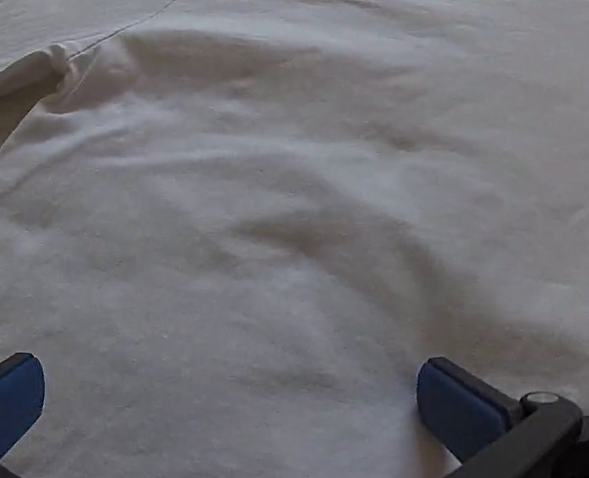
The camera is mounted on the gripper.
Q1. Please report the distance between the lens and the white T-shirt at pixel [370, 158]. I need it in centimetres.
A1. Estimated at 19.8 centimetres.

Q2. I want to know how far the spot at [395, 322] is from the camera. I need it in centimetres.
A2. Close to 16.0 centimetres.

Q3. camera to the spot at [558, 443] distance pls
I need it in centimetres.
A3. Looks like 7.7 centimetres.

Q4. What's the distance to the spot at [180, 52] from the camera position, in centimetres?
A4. The camera is 24.5 centimetres from the spot at [180, 52].

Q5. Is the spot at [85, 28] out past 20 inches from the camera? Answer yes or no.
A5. No.

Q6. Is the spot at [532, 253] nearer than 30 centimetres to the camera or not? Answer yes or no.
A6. Yes.

